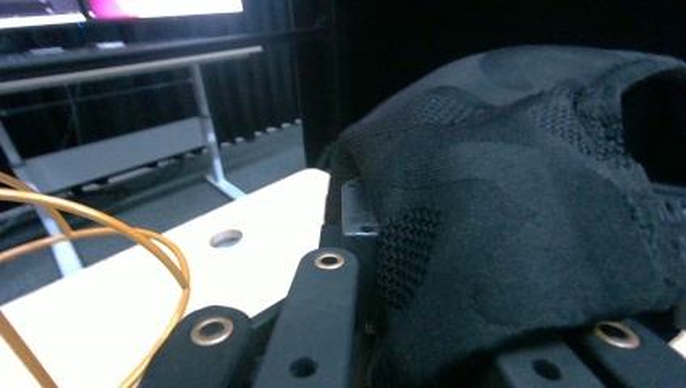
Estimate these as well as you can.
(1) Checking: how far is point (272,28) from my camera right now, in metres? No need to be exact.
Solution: 2.3 metres.
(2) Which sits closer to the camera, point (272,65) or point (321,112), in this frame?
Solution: Point (321,112).
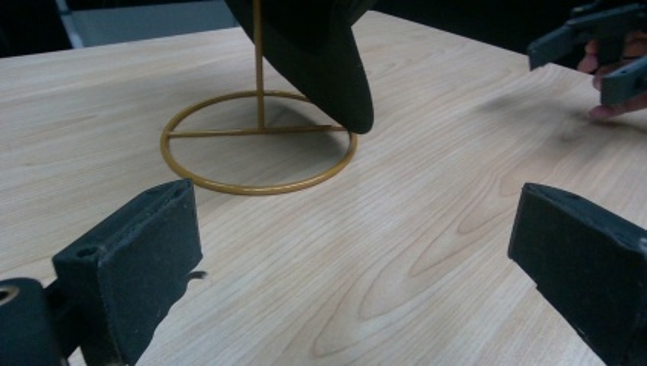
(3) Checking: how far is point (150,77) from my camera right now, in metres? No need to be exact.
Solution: 0.4 metres.
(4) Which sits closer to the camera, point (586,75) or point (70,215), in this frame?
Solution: Point (70,215).
